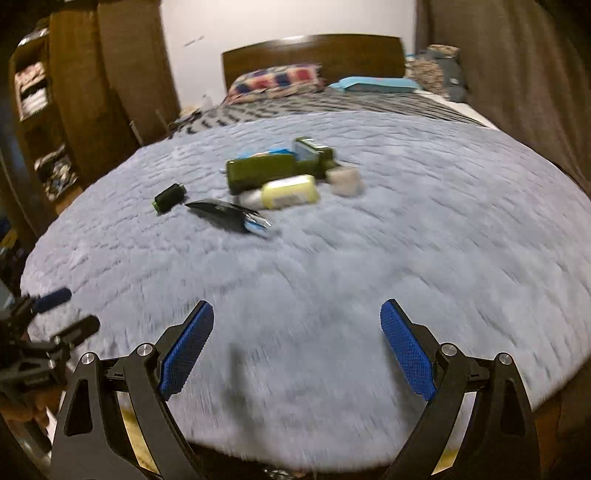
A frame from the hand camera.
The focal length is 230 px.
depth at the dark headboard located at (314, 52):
129.3 cm
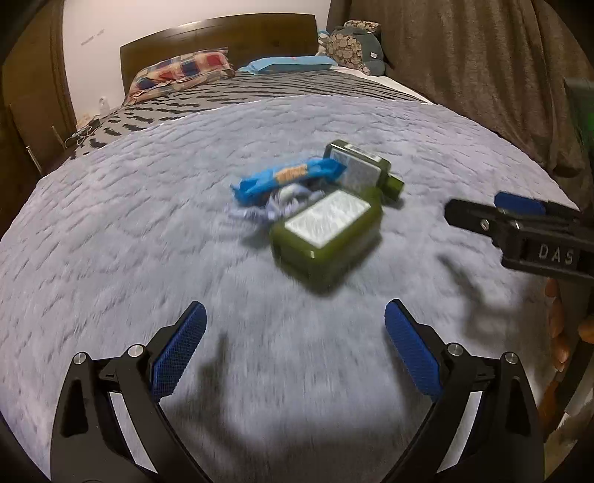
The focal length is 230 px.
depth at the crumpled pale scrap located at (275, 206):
17.7 cm
